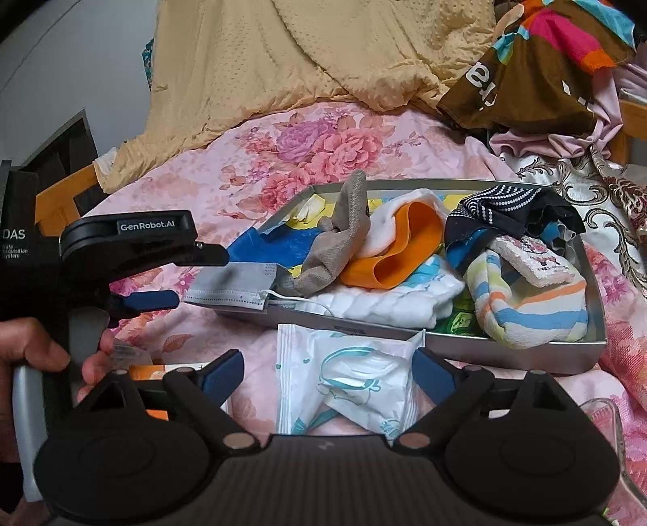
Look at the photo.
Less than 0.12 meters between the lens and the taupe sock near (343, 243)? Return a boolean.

false

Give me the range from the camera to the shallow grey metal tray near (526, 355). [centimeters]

I'd estimate 14.4 centimeters.

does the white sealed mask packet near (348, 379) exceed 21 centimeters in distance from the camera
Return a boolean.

false

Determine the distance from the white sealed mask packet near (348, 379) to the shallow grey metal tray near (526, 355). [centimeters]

Around 10.7 centimeters, point to point.

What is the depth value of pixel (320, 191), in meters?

About 0.440 meters from the camera.

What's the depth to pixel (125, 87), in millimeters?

I'd estimate 937 millimeters.

